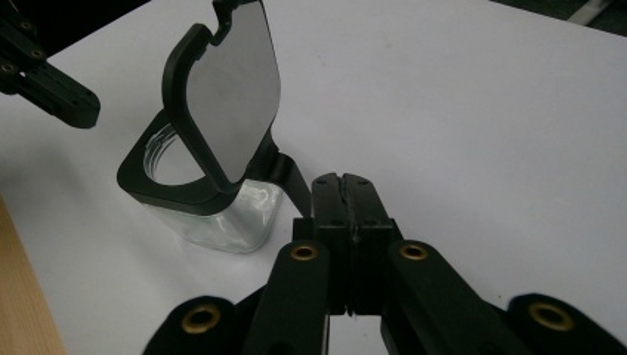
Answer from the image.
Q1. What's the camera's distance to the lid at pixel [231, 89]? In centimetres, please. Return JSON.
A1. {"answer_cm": 12.8}

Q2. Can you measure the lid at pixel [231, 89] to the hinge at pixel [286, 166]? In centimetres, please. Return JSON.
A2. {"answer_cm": 6.5}

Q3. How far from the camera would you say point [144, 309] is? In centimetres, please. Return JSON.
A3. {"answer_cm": 22.3}

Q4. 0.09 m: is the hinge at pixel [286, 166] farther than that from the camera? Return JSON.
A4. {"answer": true}

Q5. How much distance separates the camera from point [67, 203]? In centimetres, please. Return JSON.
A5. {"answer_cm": 28.7}

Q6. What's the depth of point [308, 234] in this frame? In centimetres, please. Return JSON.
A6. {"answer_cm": 8.7}

